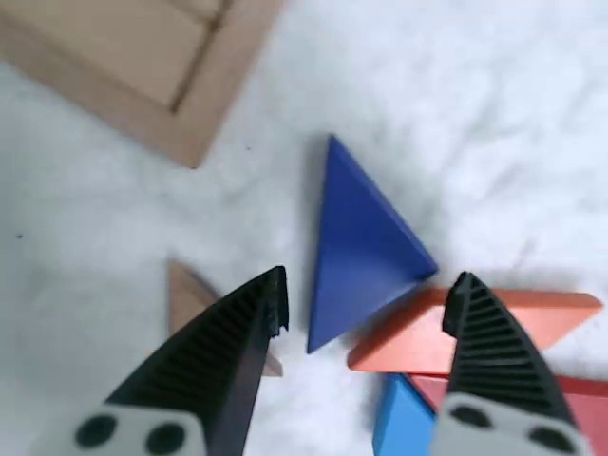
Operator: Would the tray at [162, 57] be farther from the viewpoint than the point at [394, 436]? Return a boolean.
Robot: False
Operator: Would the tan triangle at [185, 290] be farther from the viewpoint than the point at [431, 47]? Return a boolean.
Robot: True
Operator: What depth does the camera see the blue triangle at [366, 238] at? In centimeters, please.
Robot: 12
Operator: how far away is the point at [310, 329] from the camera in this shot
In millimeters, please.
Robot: 132
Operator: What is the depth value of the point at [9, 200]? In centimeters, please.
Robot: 13
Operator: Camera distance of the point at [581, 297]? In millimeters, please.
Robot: 126
